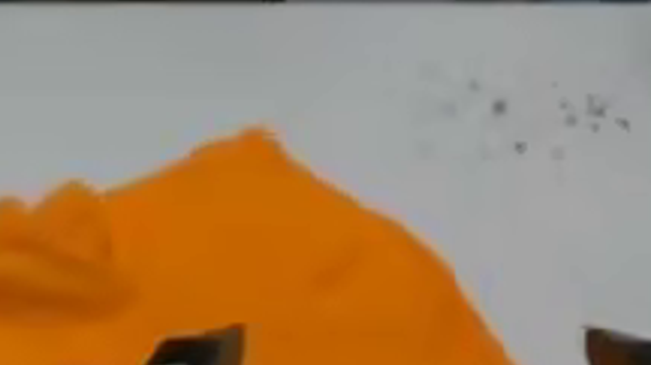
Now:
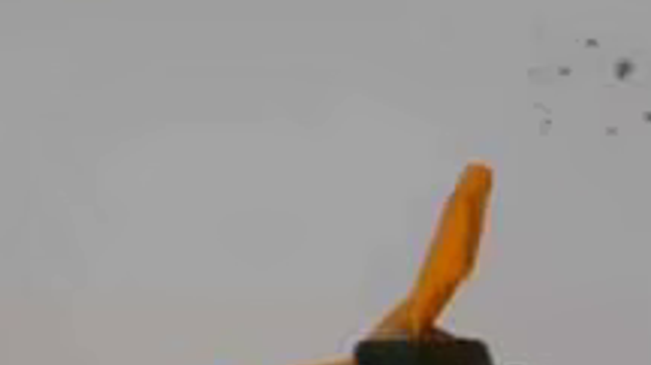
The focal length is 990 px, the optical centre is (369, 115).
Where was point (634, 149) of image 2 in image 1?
[504, 173]
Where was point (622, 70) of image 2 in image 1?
[496, 108]
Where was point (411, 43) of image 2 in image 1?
[312, 84]
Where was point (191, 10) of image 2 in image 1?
[111, 49]
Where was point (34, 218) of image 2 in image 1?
out of view
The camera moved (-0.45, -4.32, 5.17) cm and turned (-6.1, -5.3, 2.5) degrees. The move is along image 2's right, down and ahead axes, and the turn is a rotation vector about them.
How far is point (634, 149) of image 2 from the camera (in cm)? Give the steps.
Same point in image 1: (504, 173)
Lens distortion: small
Without the rotation = (504, 173) rotated by (6.1, 5.3, -2.5) degrees = (599, 59)
Disparity in y = 59 - 149 = -90 px
Pixels from centre = 59 - 115 = -56 px
Depth = (focal length * move down - pixels from centre * move ahead) / disparity = (990 * (-4.32) - (-56) * 5.17) / (-90) = (-4276.8 - (-289.52)) / (-90) = -3987.28 / (-90) = 44.3 cm
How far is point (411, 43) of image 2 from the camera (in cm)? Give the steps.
Same point in image 1: (312, 84)
Lens distortion: small
Without the rotation = (312, 84) rotated by (6.1, 5.3, -2.5) degrees = (400, -22)
Disparity in y = -22 - 43 = -65 px
Pixels from centre = -22 - 115 = -137 px
Depth = (focal length * move down - pixels from centre * move ahead) / disparity = (990 * (-4.32) - (-137) * 5.17) / (-65) = (-4276.8 - (-708.29)) / (-65) = -3568.51 / (-65) = 54.9 cm
